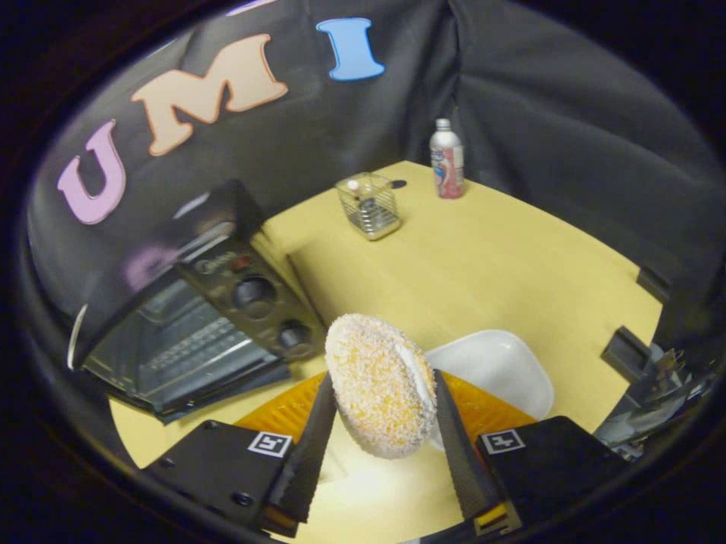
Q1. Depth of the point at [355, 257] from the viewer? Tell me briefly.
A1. The point at [355, 257] is at a depth of 39.5 centimeters.

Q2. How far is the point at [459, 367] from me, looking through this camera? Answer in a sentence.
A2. The camera is separated from the point at [459, 367] by 21.1 centimeters.

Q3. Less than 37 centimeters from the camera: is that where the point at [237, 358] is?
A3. yep

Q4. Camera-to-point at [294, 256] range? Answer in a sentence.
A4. The point at [294, 256] has a depth from the camera of 43.9 centimeters.

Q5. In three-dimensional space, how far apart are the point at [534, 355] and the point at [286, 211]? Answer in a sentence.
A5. A string stretched from the point at [534, 355] to the point at [286, 211] would measure 63.3 centimeters.

